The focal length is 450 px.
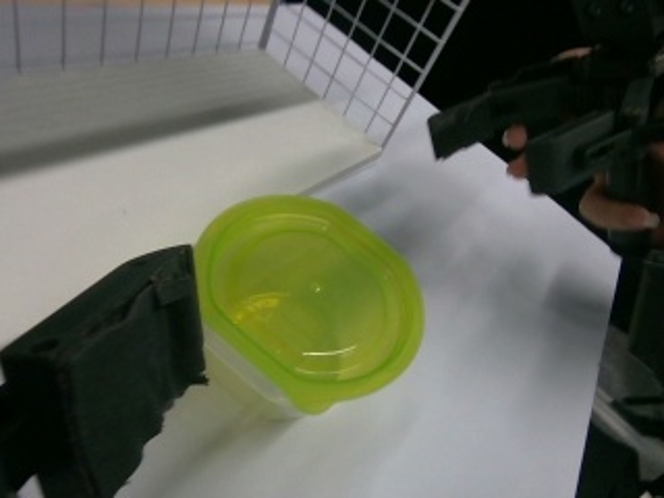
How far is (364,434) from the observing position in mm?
228

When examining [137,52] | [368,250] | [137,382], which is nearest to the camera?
[137,382]

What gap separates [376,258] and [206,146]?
149 millimetres

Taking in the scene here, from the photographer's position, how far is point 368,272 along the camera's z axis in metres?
0.222

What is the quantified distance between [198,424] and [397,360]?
92 millimetres

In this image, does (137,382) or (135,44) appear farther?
(135,44)

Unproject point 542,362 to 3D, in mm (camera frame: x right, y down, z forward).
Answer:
(154, 83, 316)

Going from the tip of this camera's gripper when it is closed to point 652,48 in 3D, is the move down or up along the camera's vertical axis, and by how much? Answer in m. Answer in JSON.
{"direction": "up", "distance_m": 0.106}

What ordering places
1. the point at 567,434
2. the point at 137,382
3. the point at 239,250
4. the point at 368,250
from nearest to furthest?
the point at 137,382 → the point at 239,250 → the point at 368,250 → the point at 567,434

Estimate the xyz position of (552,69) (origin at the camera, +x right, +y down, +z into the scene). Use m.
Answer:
(0.127, -0.103, 0.247)

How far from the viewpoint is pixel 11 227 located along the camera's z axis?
217 millimetres

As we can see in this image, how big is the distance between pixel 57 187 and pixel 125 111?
0.264 ft

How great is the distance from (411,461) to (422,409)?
31 mm

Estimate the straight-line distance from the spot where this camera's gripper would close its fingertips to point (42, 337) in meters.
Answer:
0.077

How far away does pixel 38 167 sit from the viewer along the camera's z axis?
0.798 feet

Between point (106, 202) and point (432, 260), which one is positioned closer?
point (106, 202)

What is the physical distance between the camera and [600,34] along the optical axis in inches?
8.92

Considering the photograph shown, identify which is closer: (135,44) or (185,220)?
(185,220)

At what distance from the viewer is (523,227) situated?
0.437 meters

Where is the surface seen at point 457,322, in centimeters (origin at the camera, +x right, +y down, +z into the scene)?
(8.8, 5.2, 30.8)

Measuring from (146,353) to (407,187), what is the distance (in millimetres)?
349

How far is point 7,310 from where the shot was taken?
0.193m

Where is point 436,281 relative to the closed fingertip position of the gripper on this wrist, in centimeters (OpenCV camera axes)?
(5.8, 1.6, 21.6)

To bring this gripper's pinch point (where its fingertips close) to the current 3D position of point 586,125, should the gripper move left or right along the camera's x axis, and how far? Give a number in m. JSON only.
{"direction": "right", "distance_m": 0.079}

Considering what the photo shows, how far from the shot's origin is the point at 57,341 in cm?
5.7

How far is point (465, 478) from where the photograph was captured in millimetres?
232

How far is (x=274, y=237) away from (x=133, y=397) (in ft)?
0.493
